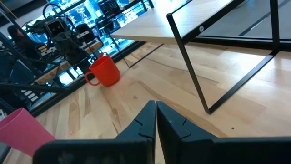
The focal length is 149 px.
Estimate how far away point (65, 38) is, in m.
0.50
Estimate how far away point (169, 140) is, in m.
0.07
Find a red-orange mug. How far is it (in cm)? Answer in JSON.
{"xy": [104, 72], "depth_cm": 50.9}
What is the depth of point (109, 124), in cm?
36.8
